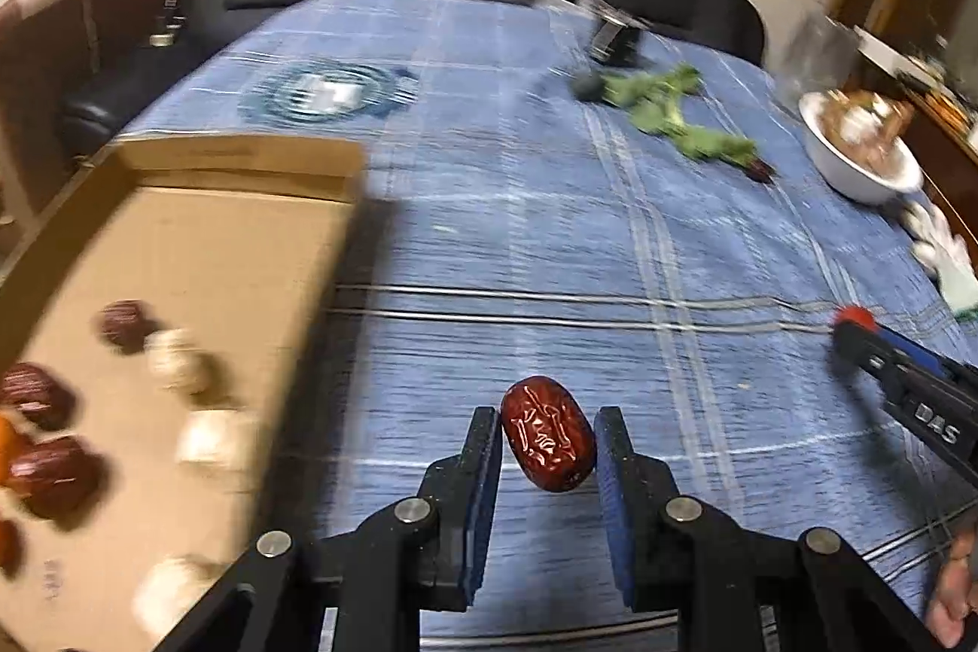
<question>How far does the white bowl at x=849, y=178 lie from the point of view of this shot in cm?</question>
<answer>36.2 cm</answer>
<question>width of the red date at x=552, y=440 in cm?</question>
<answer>2.1 cm</answer>
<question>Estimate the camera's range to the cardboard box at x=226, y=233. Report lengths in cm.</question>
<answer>21.2 cm</answer>
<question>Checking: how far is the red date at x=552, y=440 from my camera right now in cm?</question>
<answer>11.6 cm</answer>
